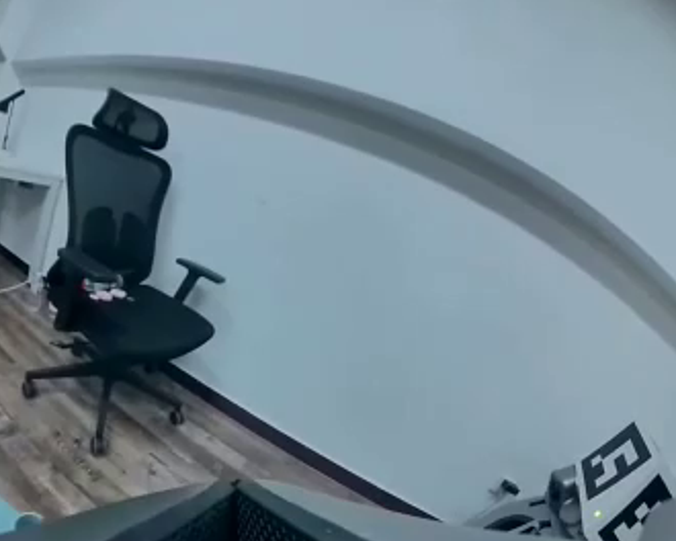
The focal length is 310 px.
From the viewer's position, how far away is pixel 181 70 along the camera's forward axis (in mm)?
1321

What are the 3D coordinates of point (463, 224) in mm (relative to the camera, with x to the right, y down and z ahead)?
(489, -182, 1254)

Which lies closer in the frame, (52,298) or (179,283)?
(52,298)

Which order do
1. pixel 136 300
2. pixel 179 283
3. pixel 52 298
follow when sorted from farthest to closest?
pixel 179 283 > pixel 136 300 > pixel 52 298

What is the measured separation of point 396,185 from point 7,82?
2.762m

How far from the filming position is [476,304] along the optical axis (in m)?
1.252

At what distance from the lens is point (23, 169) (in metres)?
1.091

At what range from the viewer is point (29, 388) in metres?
0.700

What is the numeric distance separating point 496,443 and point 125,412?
159.2 centimetres

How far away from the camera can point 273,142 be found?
1307 mm

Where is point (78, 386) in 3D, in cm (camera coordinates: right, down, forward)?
(-104.4, 46.0, 91.3)

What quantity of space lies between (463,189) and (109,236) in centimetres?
137.5

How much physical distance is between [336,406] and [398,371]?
30.3 cm

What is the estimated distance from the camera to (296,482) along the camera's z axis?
3.709ft

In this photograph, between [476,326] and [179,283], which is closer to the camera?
[476,326]

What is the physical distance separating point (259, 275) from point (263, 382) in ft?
1.605

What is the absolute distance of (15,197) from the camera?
1421mm

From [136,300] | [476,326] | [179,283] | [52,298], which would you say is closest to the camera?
[52,298]

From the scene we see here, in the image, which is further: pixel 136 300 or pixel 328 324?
pixel 328 324

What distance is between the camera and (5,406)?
586mm

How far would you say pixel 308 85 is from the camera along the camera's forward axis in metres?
1.208

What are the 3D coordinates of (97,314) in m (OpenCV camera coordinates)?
(-0.742, 0.118, 0.768)

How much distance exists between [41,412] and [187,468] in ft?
1.946
